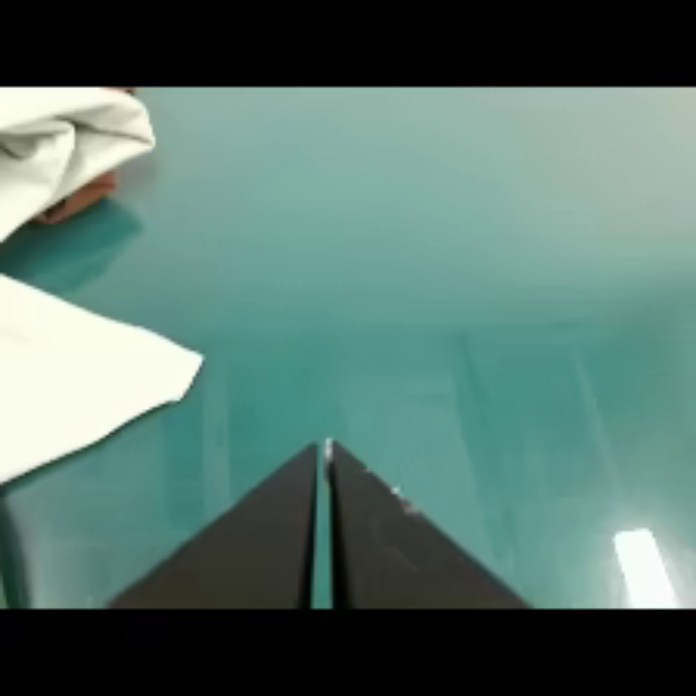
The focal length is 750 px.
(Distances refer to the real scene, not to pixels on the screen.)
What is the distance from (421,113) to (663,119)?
223mm

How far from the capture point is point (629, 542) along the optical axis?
0.44m

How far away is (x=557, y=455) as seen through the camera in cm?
46.8

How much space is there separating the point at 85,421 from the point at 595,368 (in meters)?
0.32

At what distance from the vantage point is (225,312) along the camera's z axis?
454mm

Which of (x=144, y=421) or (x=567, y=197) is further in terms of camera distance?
(x=567, y=197)

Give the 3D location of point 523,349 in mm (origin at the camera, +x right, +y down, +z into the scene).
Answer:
(132, -7, 497)

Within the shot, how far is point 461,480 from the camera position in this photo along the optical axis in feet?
1.45

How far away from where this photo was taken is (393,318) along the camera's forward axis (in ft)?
1.61

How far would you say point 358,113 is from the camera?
1.895 ft

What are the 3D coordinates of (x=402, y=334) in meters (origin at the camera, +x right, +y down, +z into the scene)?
(0.051, -0.017, 0.486)

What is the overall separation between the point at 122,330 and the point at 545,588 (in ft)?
0.92

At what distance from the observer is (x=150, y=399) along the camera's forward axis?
0.41 meters

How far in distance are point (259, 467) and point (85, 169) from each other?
21.2cm

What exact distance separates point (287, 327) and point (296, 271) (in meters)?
0.04

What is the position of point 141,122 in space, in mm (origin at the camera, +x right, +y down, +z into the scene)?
(-116, -150, 471)

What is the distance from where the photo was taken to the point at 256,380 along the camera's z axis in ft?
1.43

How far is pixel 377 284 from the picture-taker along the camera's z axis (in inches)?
19.72

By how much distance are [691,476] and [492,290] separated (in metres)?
0.17
